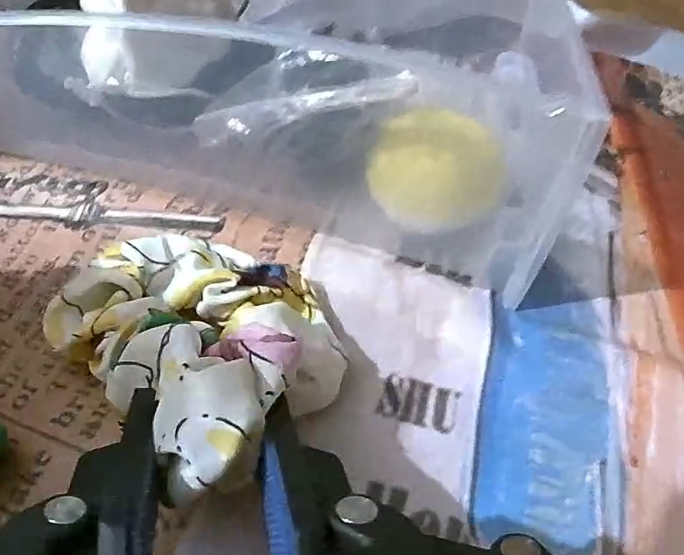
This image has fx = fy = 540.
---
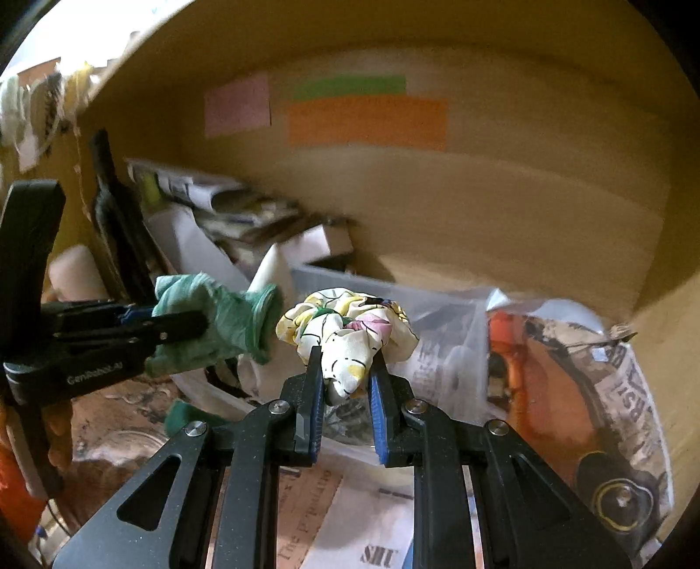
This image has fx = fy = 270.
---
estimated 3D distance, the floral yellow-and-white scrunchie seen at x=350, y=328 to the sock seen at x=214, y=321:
10.3 centimeters
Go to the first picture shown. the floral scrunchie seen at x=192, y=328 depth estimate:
12.5 centimeters
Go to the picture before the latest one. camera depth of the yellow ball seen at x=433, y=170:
15.3 centimeters
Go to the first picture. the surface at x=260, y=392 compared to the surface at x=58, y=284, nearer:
The surface at x=260, y=392
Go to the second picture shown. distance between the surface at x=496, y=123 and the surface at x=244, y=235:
30.3 centimeters
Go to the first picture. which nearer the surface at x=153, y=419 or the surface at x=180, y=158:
The surface at x=153, y=419
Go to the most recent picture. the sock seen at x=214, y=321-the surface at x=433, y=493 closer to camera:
The surface at x=433, y=493
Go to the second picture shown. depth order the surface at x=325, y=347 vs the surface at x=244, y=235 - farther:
The surface at x=244, y=235
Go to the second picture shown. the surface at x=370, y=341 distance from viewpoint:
11.5 centimeters
